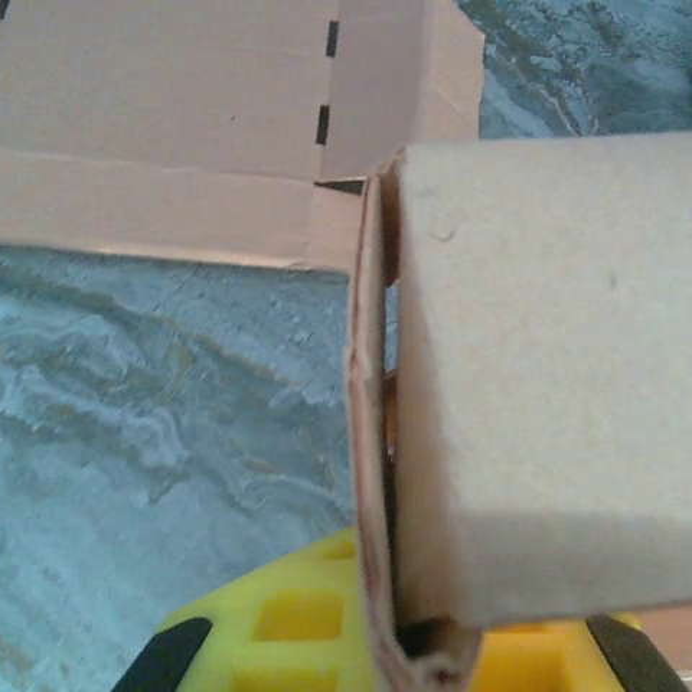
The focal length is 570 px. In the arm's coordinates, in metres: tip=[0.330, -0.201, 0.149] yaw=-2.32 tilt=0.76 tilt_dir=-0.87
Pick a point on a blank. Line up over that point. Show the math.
Blank: at (150, 116)
Where the gripper would land: (358, 539)
Offset right in the image ≈ -0.092 m
Offset up in the image ≈ 0.171 m
Image right, in the arm's axes = (cos(yaw), sin(yaw)) = (cos(-2.32), sin(-2.32)) = (-0.681, -0.732)
Image up, in the arm's axes = (-sin(yaw), cos(yaw)) = (0.732, -0.681)
Move = offset right × image right + offset up × image up = -0.092 × (-0.681, -0.732) + 0.171 × (0.732, -0.681) = (0.188, -0.049) m
Target = tip + move = (0.330, -0.201) + (0.188, -0.049) = (0.518, -0.250) m
Length of the move = √(0.188² + (-0.049)²) = 0.194 m
Lined up to begin with (within 0.02 m)? 0.194 ≥ 0.02, so no
